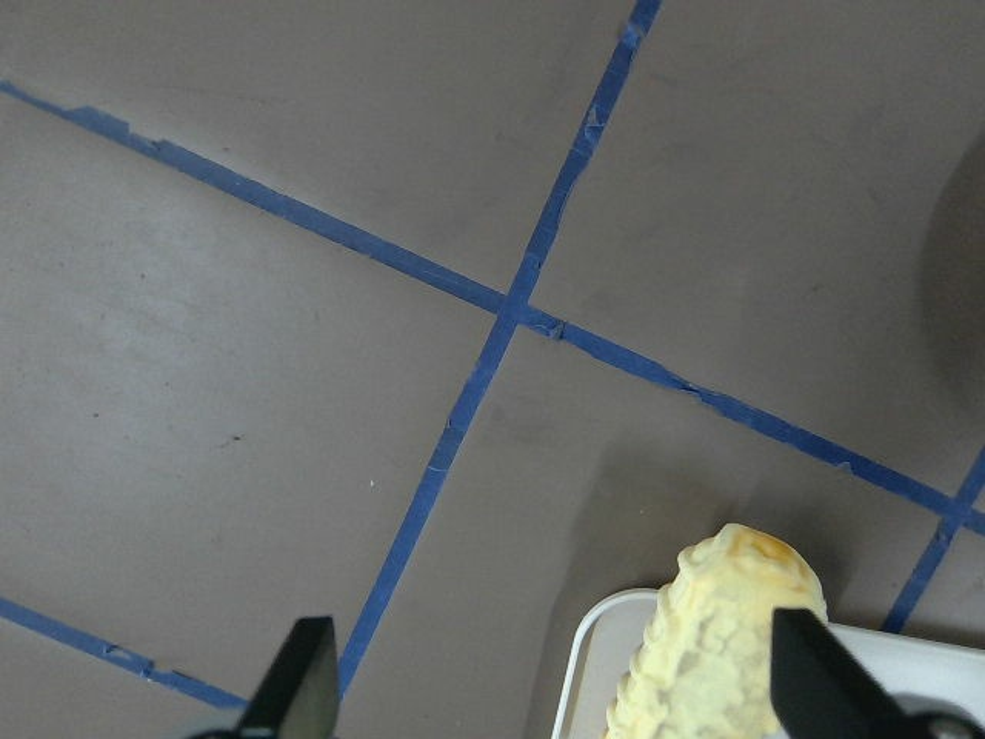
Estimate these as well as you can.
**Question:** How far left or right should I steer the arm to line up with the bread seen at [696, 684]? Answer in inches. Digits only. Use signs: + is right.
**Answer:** 2.8

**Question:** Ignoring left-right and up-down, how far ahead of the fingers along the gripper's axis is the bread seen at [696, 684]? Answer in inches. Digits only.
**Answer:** 5.2

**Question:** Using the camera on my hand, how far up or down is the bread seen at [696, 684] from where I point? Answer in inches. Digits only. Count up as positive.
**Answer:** -3.5

